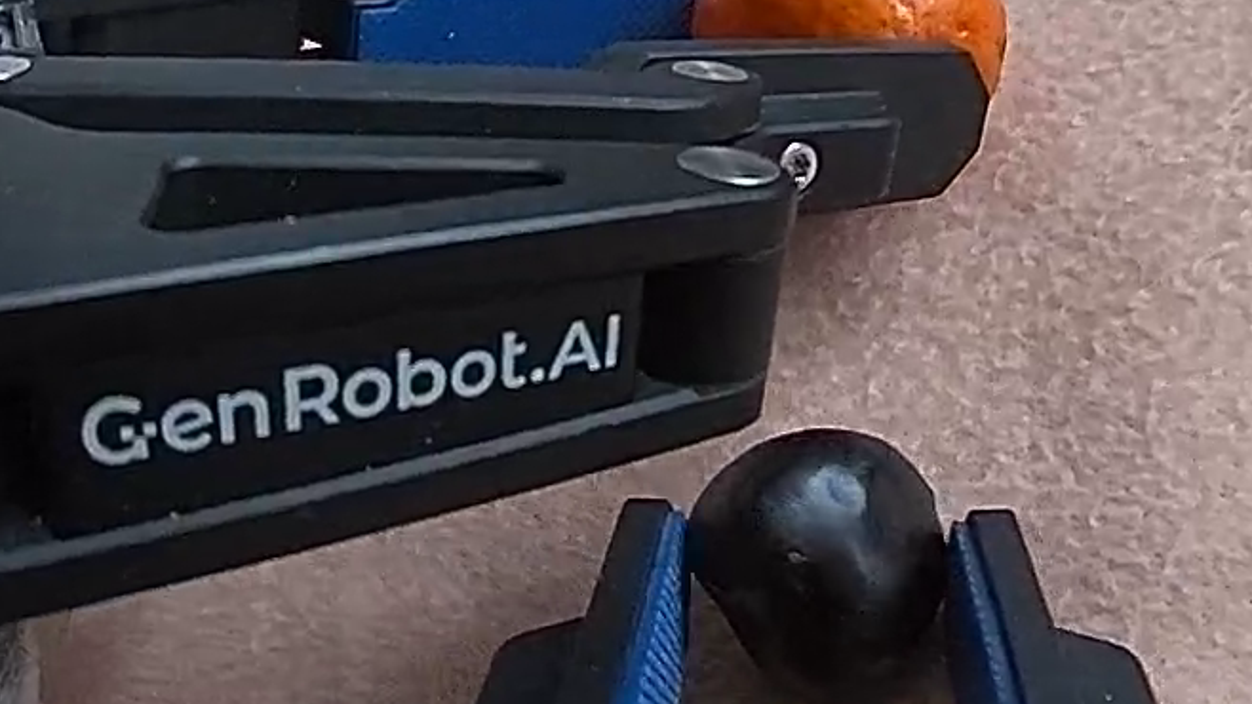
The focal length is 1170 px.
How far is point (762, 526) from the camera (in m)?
0.11
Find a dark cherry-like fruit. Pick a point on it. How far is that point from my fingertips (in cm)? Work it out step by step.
Where the fingertips would meet: at (813, 567), depth ≈ 12.9 cm
Dark cherry-like fruit: at (821, 533), depth ≈ 11.0 cm
Ahead = object depth − fingertip depth = 11.0 − 12.9 = -1.9 cm
Right of the fingertips ≈ 0.1 cm
Down from the fingertips ≈ -0.9 cm
Distance = √(ahead² + right² + down²) = √((-1.9)² + 0.1² + (-0.9)²) = 2.1 cm
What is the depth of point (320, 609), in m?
0.14
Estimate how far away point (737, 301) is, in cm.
7.9
